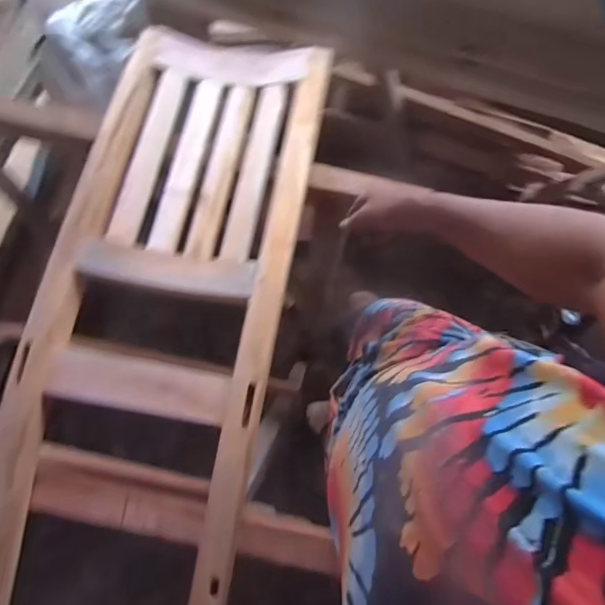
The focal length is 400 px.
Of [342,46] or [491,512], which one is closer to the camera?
[491,512]

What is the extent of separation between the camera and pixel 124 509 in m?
0.65

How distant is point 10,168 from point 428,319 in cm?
124.6

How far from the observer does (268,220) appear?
657mm

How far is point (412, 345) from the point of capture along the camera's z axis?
54.4 cm

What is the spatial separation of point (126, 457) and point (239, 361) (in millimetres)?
990

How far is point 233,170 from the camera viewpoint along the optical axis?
714 mm

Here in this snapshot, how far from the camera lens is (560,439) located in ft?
0.57

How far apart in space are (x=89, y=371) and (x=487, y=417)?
0.61 meters

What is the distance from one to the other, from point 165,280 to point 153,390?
175 millimetres

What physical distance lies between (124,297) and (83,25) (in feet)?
2.61

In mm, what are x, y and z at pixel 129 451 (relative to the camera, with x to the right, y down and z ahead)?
(-574, 489, 1355)

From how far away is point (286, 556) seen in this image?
24.02 inches

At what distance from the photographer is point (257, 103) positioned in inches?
28.82

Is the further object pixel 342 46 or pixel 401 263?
pixel 401 263

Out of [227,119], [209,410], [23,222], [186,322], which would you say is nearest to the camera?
[209,410]

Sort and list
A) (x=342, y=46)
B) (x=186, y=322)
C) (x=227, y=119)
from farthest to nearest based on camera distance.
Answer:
(x=186, y=322) > (x=342, y=46) > (x=227, y=119)

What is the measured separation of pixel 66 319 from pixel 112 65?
0.65 metres

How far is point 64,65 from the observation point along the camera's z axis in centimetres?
90.8

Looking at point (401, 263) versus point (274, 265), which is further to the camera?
point (401, 263)

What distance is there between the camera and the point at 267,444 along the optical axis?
901 millimetres

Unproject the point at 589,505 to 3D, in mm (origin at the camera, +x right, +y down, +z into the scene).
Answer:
(103, 73, 147)

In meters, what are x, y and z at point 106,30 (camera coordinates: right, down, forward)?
(-0.460, -0.640, 0.895)
